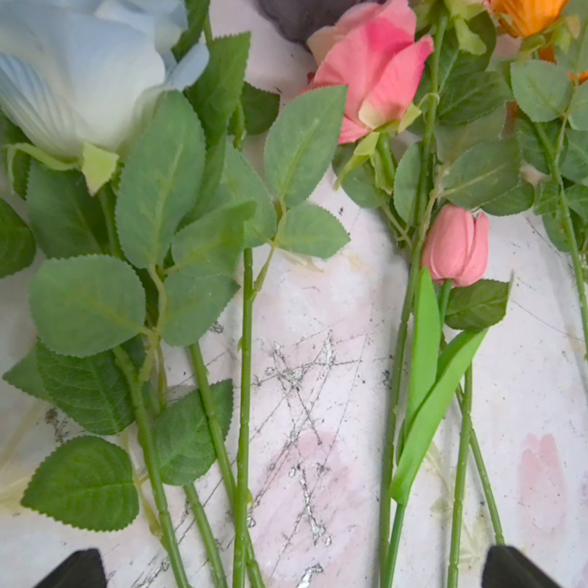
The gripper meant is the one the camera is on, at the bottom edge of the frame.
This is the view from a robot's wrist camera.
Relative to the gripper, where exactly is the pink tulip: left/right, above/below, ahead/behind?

Looks like 9.1cm to the right, 3.0cm up and 16.3cm forward.

